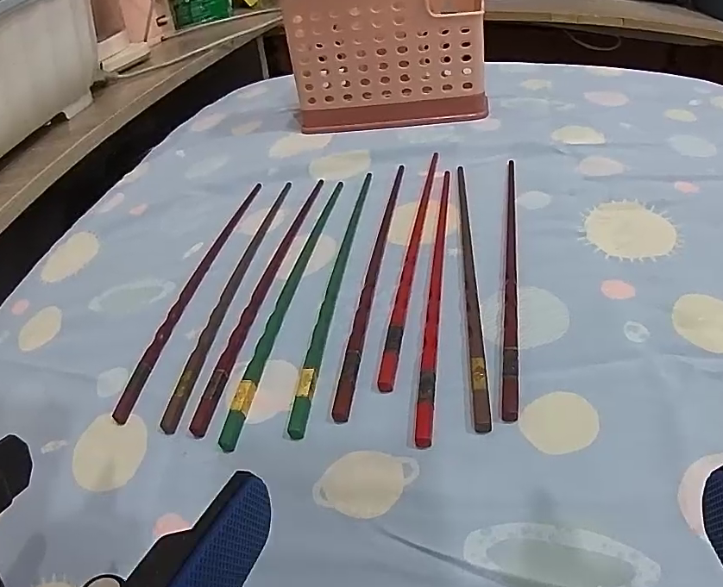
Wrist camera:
distance from camera to pixel [172, 402]	27.8 centimeters
pixel [64, 518] depth from viewpoint	23.3 centimeters
Euclidean distance pixel [266, 417] to pixel [177, 571]	18.0 centimeters
nearer the camera, pixel [177, 571] or pixel [711, 376]	Pixel [177, 571]
pixel [172, 163] depth value	53.6 centimeters
depth to pixel [481, 392]	24.0 centimeters
depth to pixel [266, 417]	25.8 centimeters
